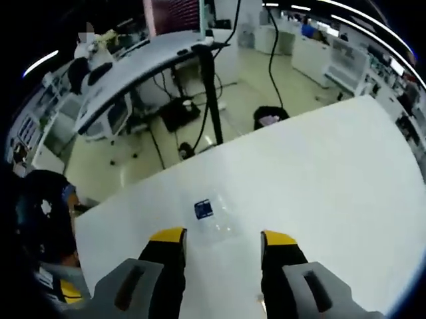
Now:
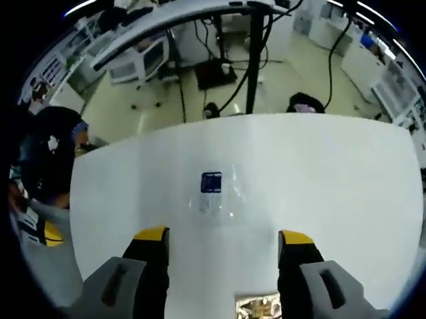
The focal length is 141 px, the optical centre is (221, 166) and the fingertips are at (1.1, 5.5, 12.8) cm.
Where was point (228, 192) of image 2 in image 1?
[219, 212]
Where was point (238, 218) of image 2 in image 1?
[234, 230]
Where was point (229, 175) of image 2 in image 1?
[215, 198]
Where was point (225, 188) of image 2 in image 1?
[216, 209]
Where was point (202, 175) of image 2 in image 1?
[194, 206]
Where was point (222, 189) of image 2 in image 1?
[214, 211]
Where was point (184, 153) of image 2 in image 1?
[173, 193]
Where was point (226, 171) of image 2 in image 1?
[212, 196]
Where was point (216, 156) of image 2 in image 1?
[201, 187]
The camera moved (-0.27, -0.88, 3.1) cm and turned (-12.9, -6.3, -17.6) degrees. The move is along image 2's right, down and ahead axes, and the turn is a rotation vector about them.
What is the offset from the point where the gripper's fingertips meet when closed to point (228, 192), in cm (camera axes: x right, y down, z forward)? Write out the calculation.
Same point in image 1: (219, 212)
Lens distortion: too large to triangulate
Estimated depth ≈ 14.4 cm
Right of the camera = (x - centre x) × depth / focal length = (228 - 221) × 14.4 / 141 = 0.7 cm
Down from the camera = (y - centre y) × depth / focal length = (192 - 166) × 14.4 / 141 = 2.7 cm
From the fingertips = (right, down, depth) - fingertips = (0.7, 2.7, 14.4) - (1.1, 5.5, 12.8) = (-0.4, -2.8, 1.6) cm
Would closing now pinch that exact spot? no
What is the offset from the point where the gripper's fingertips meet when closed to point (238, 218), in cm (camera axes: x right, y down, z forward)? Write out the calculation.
Same point in image 1: (234, 230)
Lens distortion: too large to triangulate
Estimated depth ≈ 13.5 cm
Right of the camera ≈ 1.7 cm
Down from the camera ≈ 5.3 cm
From the fingertips = (right, down, depth) - fingertips = (1.7, 5.3, 13.5) - (1.1, 5.5, 12.8) = (0.6, -0.2, 0.7) cm
Would closing now pinch that exact spot? maybe
